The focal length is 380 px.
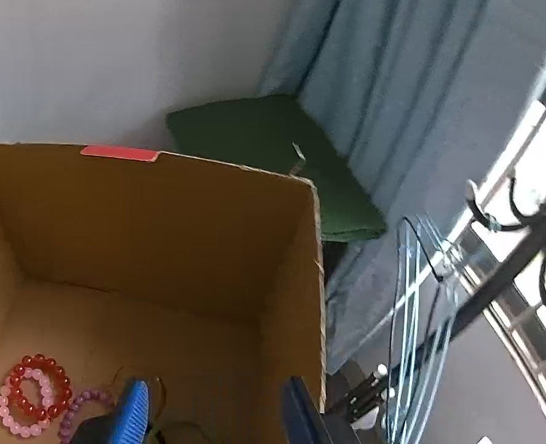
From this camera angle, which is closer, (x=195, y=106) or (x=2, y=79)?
(x=2, y=79)

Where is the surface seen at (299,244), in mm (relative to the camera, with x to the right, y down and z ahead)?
(21, 18, 302)

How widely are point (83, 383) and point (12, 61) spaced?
66.1 centimetres

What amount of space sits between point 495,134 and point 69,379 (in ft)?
2.41

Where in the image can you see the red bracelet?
[37,389]

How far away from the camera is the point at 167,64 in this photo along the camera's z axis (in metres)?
0.82

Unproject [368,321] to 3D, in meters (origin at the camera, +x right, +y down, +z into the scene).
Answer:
(0.243, 0.237, 0.901)

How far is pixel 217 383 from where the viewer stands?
0.37 m

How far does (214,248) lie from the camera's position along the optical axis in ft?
1.16

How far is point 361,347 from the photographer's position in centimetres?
95.5

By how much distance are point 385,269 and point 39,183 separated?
2.312ft

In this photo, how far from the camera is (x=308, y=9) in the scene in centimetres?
81.3

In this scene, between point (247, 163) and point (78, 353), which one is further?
point (247, 163)

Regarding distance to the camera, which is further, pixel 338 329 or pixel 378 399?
pixel 338 329

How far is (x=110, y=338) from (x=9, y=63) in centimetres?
62.3

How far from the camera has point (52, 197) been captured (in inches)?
12.12

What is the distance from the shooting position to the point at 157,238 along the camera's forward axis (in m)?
0.34

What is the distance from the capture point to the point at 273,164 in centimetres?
82.9
